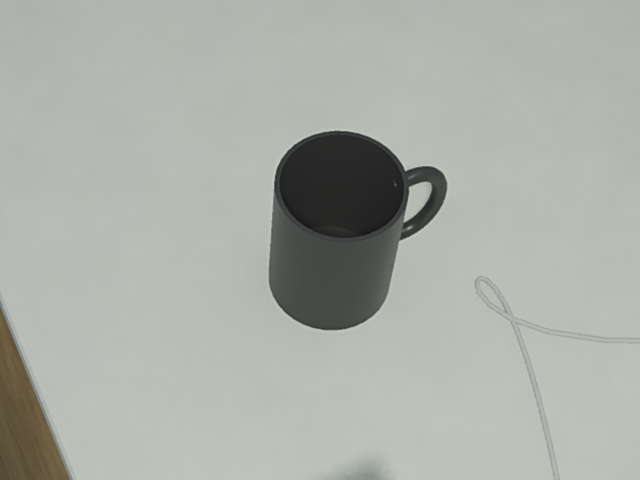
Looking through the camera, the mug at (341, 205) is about 883 mm away.
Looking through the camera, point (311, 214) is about 888 mm away.
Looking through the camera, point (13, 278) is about 873 mm away.
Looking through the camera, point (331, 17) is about 1006 mm away.
